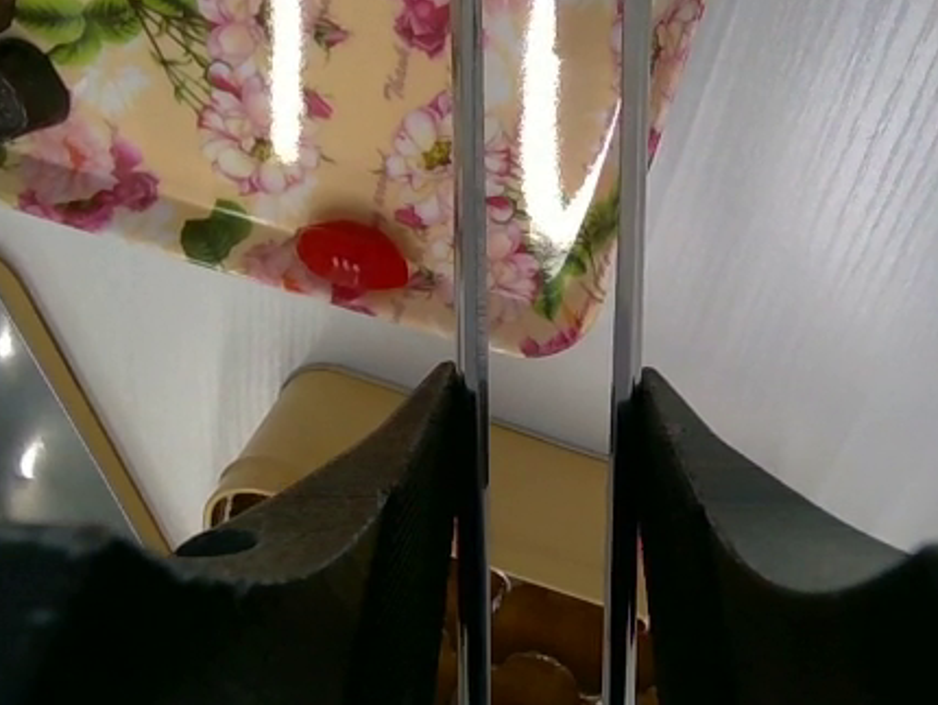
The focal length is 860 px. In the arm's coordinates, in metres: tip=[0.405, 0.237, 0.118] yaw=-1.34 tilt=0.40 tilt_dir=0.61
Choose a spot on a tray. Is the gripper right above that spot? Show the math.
Tray: pixel (243, 29)
Going straight down, the gripper lands at: (609, 177)
Offset right in the image: about -0.099 m
Offset up in the image: about 0.037 m
Image right, in the arm's axes = (cos(yaw), sin(yaw)) = (cos(-1.34), sin(-1.34)) = (0.229, -0.973)
Image up, in the arm's axes = (-sin(yaw), cos(yaw)) = (0.973, 0.229)
Move = offset right * image right + offset up * image up = -0.099 * (0.229, -0.973) + 0.037 * (0.973, 0.229) = (0.013, 0.105) m
Goal = tip + move = (0.405, 0.237) + (0.013, 0.105) = (0.418, 0.342) m
Distance to move = sqrt(0.013^2 + 0.105^2) = 0.106 m
Lined up (within 0.02 m)? 0.106 >= 0.02, so no
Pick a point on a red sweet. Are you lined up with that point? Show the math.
Red sweet: pixel (354, 256)
Going straight down, the gripper lands at: (609, 177)
Offset right in the image: about -0.072 m
Offset up in the image: about -0.025 m
Image right, in the arm's axes = (cos(yaw), sin(yaw)) = (cos(-1.34), sin(-1.34)) = (0.229, -0.973)
Image up, in the arm's axes = (-sin(yaw), cos(yaw)) = (0.973, 0.229)
Move = offset right * image right + offset up * image up = -0.072 * (0.229, -0.973) + (-0.025) * (0.973, 0.229) = (-0.041, 0.064) m
Goal = tip + move = (0.405, 0.237) + (-0.041, 0.064) = (0.364, 0.301) m
Distance to move = sqrt((-0.041)^2 + 0.064^2) = 0.076 m
Lined up (within 0.02 m)? 0.076 >= 0.02, so no
